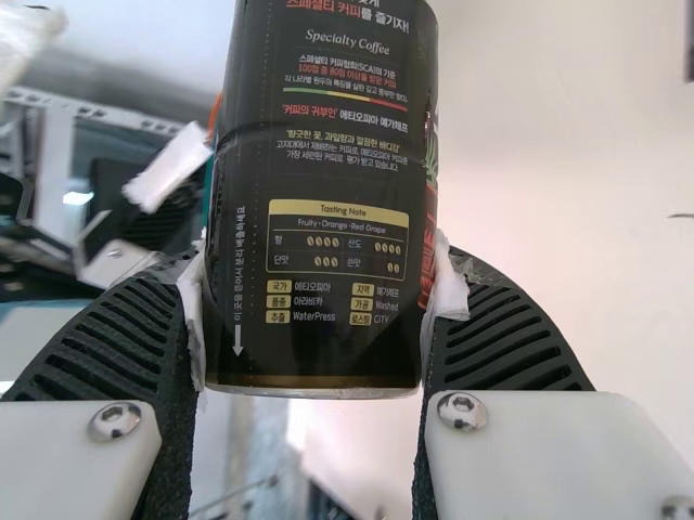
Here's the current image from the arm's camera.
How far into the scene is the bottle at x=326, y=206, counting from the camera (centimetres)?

Roughly 9.3 centimetres from the viewpoint.

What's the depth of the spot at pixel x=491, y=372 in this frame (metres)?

The depth is 0.077 metres.

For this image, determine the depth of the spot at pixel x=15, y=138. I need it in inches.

I'd estimate 35.0 inches.

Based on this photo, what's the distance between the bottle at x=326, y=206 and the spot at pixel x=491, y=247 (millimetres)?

I'd say 243 millimetres.

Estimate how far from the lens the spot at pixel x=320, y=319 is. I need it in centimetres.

9.0 centimetres from the camera.

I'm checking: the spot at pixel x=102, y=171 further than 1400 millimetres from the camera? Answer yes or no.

no

